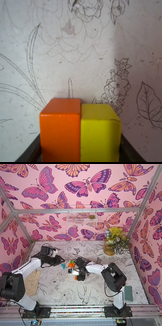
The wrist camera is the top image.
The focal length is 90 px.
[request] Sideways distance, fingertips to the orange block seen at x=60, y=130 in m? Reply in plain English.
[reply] The off-center distance of the orange block seen at x=60, y=130 from the gripper centerline is 0.015 meters left.
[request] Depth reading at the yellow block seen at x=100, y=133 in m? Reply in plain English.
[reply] The camera depth at the yellow block seen at x=100, y=133 is 0.069 meters.
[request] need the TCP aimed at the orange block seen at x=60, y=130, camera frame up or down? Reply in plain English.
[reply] As shown by the wrist cam, the gripper reaches the orange block seen at x=60, y=130 in aim by moving up.
